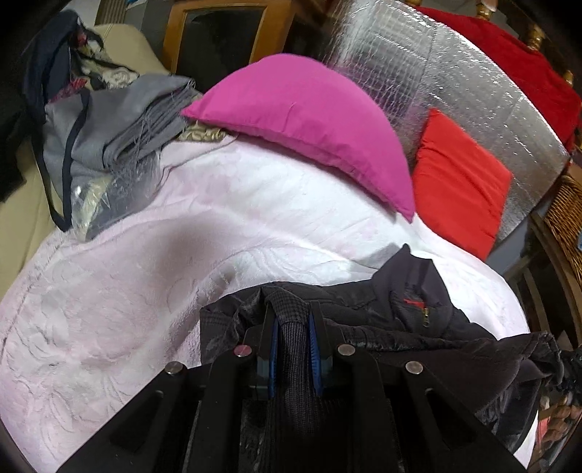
Input: How far away from the viewer does the red cushion located at x=458, y=182 sit?
[A] 75.5cm
[B] 45.1cm
[C] 26.9cm
Output: [B]
Input: How far back from the lens is the pale pink bedspread located at x=120, y=291?
[A] 64.8cm
[B] 19.6cm
[C] 35.6cm
[D] 118.0cm
Output: [B]
Input: how far away is the dark jacket located at x=410, y=309 from the camera in this shot
[A] 73.5cm
[B] 42.7cm
[C] 126.5cm
[D] 24.8cm
Output: [D]
Input: Am I right that pixel x=191, y=381 is closer to the camera than pixel x=317, y=103, or not?
[A] Yes
[B] No
Output: [A]
Input: Who's closer to the camera, pixel x=204, y=197 or the magenta pillow located at x=302, y=120?
[A] pixel x=204, y=197
[B] the magenta pillow located at x=302, y=120
Output: [B]
